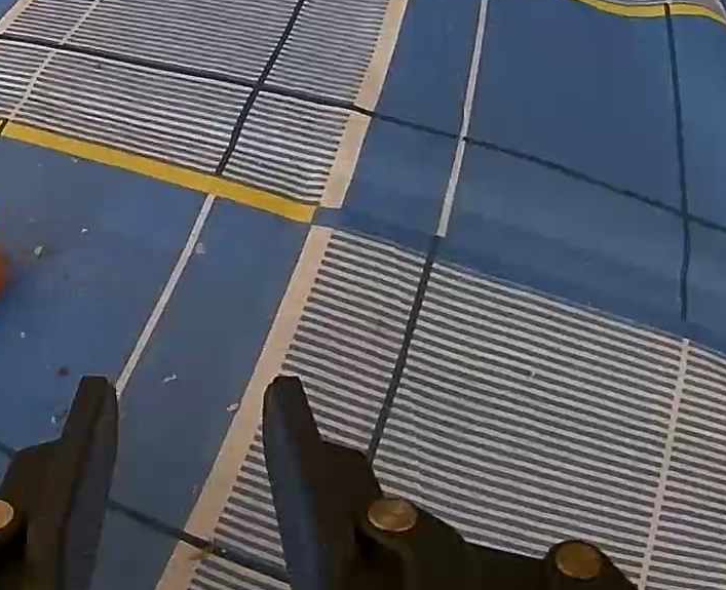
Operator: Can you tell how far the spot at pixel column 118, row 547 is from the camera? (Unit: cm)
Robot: ~15.9 cm
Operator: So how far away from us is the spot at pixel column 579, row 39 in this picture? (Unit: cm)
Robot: ~25.4 cm
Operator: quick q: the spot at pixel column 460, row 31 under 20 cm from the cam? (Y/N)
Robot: N
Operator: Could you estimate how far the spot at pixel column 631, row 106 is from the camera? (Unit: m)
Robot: ~0.239 m
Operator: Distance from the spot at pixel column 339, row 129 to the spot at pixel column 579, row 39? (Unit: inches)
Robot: ~4.9 in
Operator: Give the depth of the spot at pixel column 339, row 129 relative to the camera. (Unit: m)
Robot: ~0.224 m
